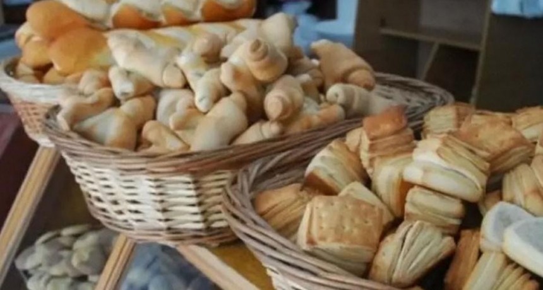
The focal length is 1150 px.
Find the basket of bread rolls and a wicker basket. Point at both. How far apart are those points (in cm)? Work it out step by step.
Basket of bread rolls: at (206, 117), depth ≈ 129.1 cm
Wicker basket: at (194, 175), depth ≈ 123.7 cm
Gap across the image ≈ 6.5 cm
Depth gap = 129.1 − 123.7 = 5.4 cm
Total distance = √(gap across the image² + depth gap²) = √(6.5² + 5.4²) = 8.5 cm
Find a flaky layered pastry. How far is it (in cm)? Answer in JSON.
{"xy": [410, 253], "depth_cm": 98.2}
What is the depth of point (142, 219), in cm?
128.9
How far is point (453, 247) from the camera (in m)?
1.00
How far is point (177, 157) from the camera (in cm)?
122.4
